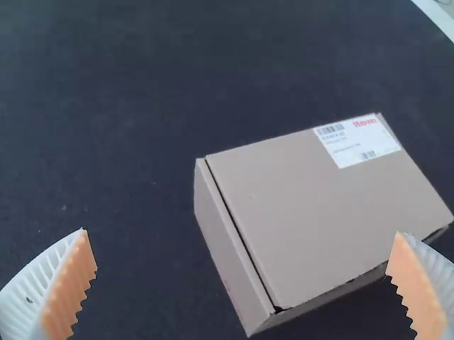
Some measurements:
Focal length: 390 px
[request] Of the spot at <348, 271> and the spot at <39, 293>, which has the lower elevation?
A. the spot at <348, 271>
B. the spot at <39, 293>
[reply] A. the spot at <348, 271>
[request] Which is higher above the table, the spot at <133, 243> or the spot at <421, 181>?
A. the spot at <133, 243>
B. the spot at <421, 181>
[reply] B. the spot at <421, 181>
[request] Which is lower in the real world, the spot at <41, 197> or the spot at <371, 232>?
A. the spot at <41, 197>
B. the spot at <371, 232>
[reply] A. the spot at <41, 197>
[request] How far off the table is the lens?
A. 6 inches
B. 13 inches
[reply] B. 13 inches
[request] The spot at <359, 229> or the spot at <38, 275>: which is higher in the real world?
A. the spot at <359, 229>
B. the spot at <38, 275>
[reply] B. the spot at <38, 275>
